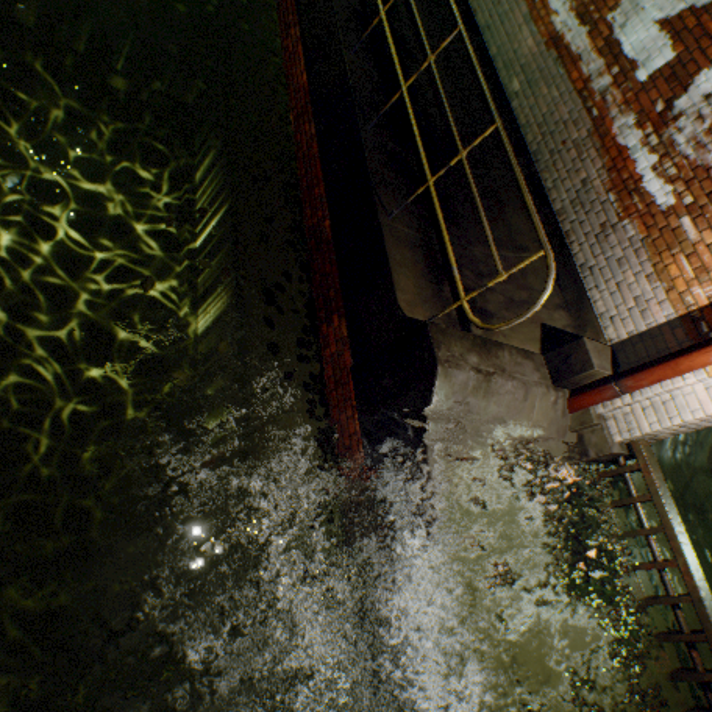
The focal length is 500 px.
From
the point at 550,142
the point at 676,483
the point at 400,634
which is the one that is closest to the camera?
the point at 400,634

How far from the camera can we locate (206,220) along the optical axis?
27.8 ft

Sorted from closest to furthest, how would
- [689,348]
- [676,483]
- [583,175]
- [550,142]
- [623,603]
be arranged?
[689,348], [623,603], [583,175], [550,142], [676,483]

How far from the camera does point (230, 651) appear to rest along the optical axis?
6.06m

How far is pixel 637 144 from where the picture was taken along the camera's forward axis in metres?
5.36

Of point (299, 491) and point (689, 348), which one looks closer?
point (689, 348)

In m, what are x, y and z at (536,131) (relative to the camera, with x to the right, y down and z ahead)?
(2.27, -2.84, 6.35)

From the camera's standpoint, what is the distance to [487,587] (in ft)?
13.8

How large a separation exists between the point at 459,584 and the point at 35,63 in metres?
10.4

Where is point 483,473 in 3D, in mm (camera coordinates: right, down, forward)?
(1050, 981, 4240)

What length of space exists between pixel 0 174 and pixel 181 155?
4707 mm

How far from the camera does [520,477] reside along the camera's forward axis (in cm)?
458

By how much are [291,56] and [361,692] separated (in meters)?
7.58

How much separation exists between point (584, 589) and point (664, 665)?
0.98 metres

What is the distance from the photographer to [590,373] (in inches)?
191

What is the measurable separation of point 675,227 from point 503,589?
3776mm

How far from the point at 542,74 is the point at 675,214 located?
2745 mm

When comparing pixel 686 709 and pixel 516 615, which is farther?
pixel 686 709

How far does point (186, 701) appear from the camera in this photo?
5885mm

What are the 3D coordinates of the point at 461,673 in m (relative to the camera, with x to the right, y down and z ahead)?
(0.77, 2.35, 3.79)

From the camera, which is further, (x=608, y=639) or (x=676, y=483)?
(x=676, y=483)

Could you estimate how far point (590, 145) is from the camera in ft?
18.9

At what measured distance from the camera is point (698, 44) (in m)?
5.05
